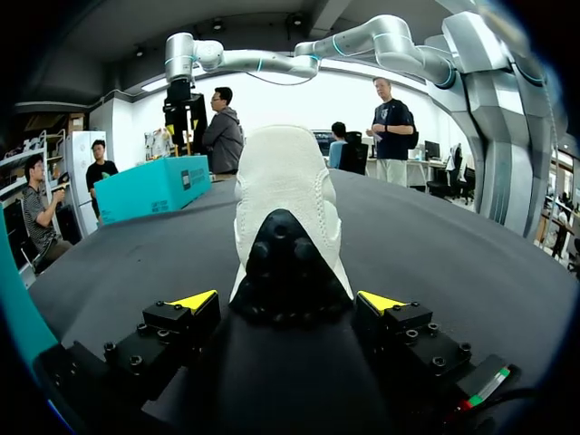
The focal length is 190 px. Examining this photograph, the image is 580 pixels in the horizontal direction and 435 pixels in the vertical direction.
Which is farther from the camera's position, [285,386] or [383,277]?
[383,277]

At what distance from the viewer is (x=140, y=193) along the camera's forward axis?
376 millimetres

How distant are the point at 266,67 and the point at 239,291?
78.8 cm

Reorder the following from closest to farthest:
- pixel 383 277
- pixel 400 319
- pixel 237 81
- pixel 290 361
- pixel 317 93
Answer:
pixel 400 319 < pixel 290 361 < pixel 383 277 < pixel 237 81 < pixel 317 93

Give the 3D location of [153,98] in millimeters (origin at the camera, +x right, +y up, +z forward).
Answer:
(-2542, 2330, 2351)

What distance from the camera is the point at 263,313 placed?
11.2cm

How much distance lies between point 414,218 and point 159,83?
12.234ft

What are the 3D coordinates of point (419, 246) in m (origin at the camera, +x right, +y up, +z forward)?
(0.156, -0.029, 0.189)

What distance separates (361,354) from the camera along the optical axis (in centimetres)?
8.5

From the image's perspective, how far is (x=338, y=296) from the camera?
0.367 feet

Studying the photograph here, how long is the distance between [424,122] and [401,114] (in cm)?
299.5

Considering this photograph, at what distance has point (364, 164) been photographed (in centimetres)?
234.5

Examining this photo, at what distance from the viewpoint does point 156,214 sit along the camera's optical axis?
1.298 ft

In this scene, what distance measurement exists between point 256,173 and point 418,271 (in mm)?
166

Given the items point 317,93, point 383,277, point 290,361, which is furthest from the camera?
point 317,93

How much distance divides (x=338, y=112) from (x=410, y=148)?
1880 mm

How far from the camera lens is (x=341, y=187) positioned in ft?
1.786

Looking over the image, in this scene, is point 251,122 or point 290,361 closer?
point 290,361

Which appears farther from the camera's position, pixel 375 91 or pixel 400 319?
pixel 375 91

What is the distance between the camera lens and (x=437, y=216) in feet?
0.886

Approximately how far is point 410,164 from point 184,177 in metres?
3.963

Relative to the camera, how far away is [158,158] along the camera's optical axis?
274.8 centimetres

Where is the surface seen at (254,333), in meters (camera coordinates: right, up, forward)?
(-0.022, -0.073, 0.108)
